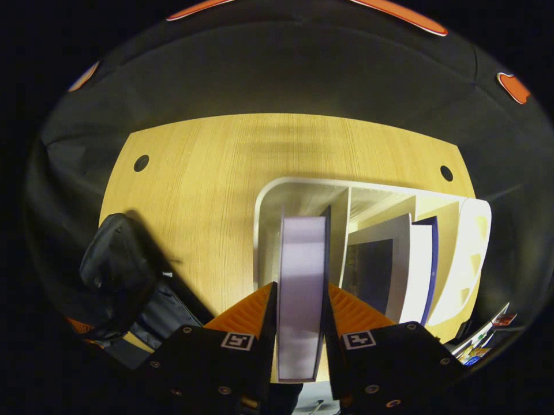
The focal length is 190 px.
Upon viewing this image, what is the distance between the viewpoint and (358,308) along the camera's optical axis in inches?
3.62

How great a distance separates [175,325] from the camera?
243 mm

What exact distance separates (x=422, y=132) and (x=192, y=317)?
0.736 meters

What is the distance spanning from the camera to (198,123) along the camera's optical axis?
40.7 cm

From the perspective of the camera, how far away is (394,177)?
34.2cm

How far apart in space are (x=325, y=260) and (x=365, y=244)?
6.7 centimetres

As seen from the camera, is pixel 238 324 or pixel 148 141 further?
pixel 148 141

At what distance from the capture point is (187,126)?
407 millimetres

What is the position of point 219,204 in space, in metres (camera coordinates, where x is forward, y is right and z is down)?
(0.342, -0.111, -0.006)

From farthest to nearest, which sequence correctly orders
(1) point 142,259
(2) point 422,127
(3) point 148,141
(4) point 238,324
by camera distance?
(3) point 148,141, (2) point 422,127, (1) point 142,259, (4) point 238,324

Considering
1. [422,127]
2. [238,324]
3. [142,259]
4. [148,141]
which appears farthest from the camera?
[148,141]

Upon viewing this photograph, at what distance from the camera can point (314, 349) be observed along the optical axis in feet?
0.325

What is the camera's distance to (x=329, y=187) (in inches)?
6.18

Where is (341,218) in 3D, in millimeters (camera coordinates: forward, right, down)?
(170, 63, 12)

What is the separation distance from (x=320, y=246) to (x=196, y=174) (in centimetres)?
33.0

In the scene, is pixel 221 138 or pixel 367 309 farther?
pixel 221 138

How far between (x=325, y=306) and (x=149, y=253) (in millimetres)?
322

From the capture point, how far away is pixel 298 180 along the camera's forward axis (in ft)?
0.494

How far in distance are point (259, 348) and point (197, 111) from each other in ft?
1.661

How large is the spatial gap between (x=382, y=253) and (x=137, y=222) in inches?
18.38

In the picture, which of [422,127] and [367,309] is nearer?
[367,309]

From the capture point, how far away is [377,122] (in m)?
0.372

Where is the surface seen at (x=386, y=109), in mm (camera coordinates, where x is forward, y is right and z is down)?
(303, 236, -254)
